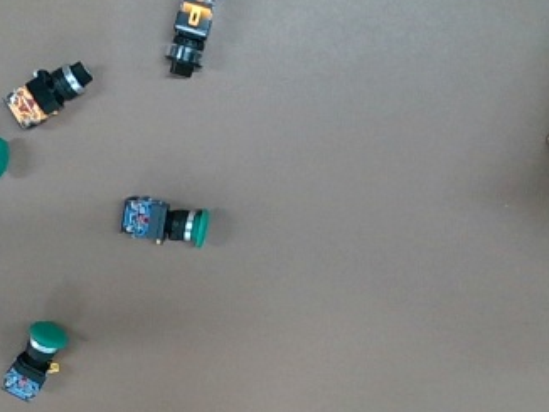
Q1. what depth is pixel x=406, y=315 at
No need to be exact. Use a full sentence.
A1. Pixel x=406, y=315 has a depth from the camera of 663 mm.

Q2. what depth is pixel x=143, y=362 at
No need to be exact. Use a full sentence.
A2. Pixel x=143, y=362 has a depth from the camera of 655 mm.

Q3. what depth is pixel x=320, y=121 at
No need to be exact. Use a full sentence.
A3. Pixel x=320, y=121 has a depth from the camera of 625 mm.

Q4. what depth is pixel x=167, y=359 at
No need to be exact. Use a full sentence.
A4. Pixel x=167, y=359 has a depth from the camera of 656 mm.

